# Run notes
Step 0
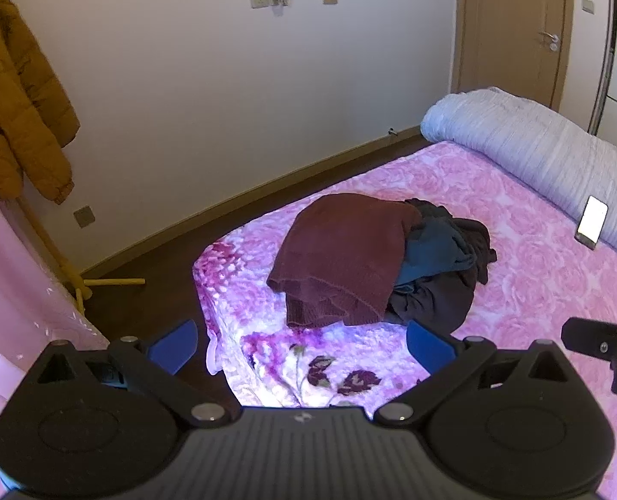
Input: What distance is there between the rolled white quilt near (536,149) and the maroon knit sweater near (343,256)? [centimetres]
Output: 74.5 cm
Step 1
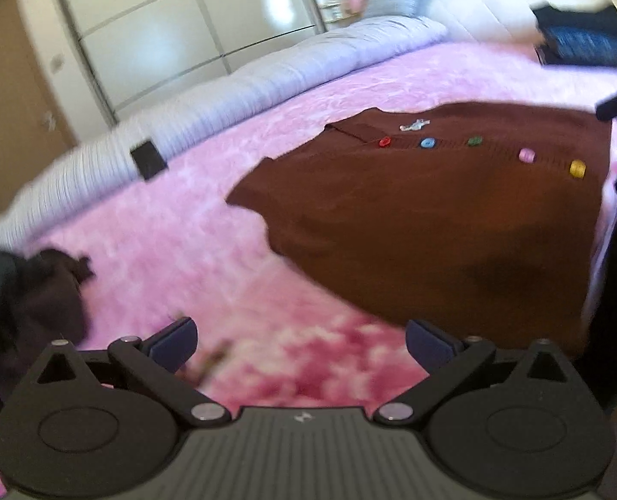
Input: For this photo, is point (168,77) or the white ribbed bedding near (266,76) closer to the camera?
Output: the white ribbed bedding near (266,76)
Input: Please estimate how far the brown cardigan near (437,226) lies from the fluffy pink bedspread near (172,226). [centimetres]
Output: 37.0 cm
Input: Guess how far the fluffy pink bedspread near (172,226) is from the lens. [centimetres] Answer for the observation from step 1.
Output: 44.2 cm
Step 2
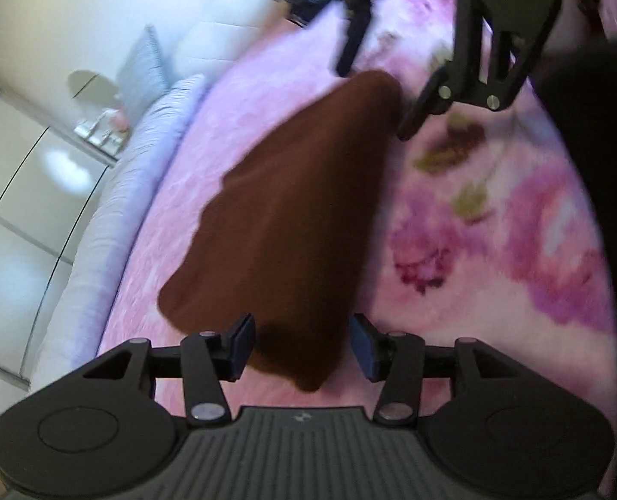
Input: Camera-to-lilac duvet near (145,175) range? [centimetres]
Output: 89.0 cm
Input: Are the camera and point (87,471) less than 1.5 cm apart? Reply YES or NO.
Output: NO
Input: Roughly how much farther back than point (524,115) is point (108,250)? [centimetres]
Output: 60.8 cm
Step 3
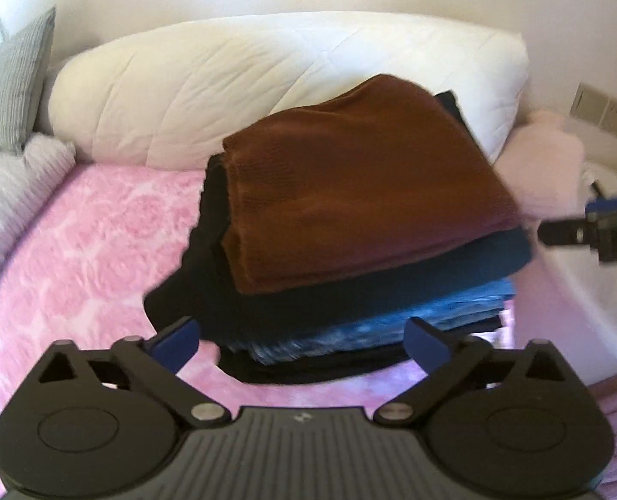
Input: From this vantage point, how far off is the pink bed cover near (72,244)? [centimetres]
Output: 52.2 cm
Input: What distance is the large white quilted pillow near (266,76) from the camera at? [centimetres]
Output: 42.8 cm
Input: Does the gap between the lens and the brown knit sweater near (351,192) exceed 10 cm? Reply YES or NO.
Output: YES
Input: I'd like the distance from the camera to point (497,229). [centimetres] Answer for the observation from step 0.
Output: 66.4 cm
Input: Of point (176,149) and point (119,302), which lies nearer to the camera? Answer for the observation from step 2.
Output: point (119,302)
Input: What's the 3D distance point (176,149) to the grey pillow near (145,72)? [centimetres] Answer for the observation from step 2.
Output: 50.4 cm
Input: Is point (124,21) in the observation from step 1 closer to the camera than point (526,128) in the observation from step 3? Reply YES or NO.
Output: NO
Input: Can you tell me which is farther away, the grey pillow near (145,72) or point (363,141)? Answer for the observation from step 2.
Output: the grey pillow near (145,72)
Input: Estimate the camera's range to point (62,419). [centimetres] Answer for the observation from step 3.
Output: 4.6 cm
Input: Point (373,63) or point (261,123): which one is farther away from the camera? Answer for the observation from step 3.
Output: point (373,63)
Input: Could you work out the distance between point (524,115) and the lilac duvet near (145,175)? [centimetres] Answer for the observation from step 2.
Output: 99.9 cm
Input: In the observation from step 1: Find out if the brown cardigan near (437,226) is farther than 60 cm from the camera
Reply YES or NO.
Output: NO
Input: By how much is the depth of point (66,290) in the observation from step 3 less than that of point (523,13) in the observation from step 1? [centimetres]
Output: 28.3 cm
